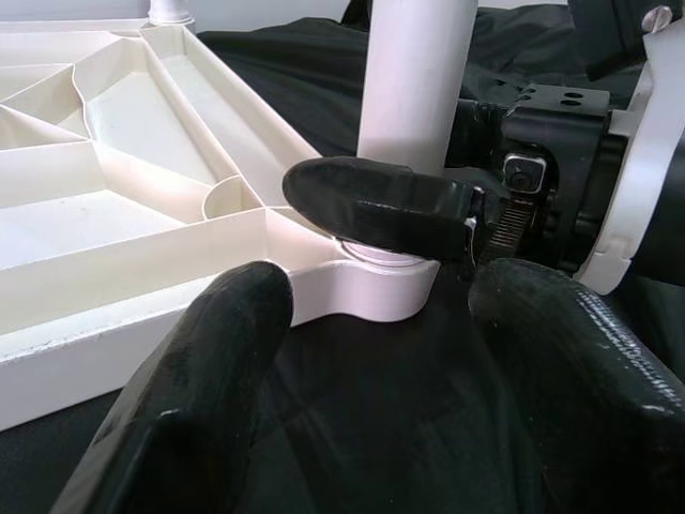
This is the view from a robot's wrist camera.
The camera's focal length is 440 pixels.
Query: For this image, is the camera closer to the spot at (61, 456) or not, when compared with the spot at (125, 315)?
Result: Yes
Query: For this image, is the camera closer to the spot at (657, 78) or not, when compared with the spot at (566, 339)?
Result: No
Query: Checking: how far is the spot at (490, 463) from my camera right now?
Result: Approx. 104 mm
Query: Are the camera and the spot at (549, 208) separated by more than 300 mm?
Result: No
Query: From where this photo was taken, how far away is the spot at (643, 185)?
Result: Approx. 102 mm
